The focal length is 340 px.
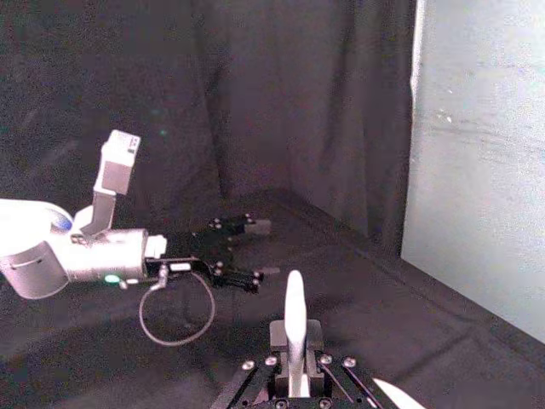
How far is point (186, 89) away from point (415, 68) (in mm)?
538

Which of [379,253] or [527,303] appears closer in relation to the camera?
[379,253]

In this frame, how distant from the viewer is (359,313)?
0.449 metres

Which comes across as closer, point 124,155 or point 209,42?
point 124,155

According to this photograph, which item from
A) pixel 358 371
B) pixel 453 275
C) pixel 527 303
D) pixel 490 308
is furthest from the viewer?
pixel 453 275

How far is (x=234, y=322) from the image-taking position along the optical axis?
44.7 cm

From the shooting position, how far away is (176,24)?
685mm

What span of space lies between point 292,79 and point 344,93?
5.26 inches

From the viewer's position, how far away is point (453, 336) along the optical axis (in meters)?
0.400

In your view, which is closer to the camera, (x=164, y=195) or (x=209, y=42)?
(x=209, y=42)

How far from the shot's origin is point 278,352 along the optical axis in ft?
0.456

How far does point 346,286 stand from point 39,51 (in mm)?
699

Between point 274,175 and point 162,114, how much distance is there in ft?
1.059

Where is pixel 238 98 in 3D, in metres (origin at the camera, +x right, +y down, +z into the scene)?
(-0.080, -0.252, 0.791)

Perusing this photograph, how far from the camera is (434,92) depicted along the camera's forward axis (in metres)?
0.773

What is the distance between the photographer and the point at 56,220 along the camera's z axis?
1.243 ft

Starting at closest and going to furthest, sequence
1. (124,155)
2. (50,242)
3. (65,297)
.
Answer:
(124,155), (50,242), (65,297)

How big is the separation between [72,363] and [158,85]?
1.806 feet

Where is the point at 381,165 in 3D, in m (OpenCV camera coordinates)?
(0.287, -0.103, 0.874)

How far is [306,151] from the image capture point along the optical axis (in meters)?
0.883

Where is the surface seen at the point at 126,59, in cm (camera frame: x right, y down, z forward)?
(-29.7, -29.8, 68.0)

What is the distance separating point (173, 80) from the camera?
724 millimetres

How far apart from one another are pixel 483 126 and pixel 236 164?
1.837ft
